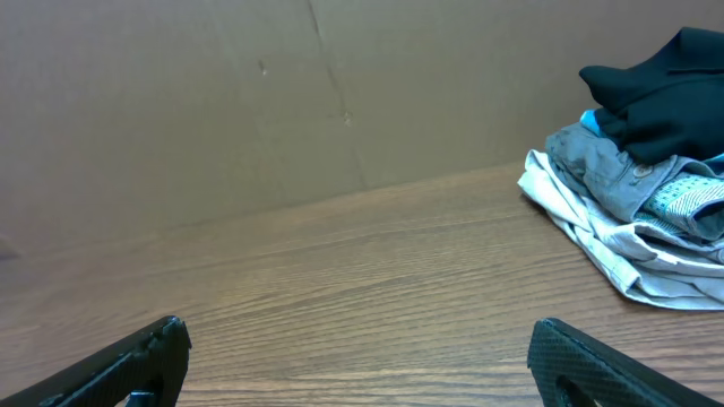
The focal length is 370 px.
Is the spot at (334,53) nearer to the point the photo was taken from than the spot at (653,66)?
nope
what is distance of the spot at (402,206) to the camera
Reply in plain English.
The spot at (402,206) sits about 55.9 cm away.
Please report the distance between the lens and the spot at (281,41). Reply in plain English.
Estimated at 53.9 cm.
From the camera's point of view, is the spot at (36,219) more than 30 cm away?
yep
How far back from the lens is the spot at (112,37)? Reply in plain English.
I'd estimate 55.6 cm.
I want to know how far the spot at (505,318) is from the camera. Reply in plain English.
Depth: 32.0 cm.
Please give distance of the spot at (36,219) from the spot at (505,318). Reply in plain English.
Straight line: 92.0 cm.
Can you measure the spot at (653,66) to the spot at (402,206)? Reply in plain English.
approx 33.6 cm
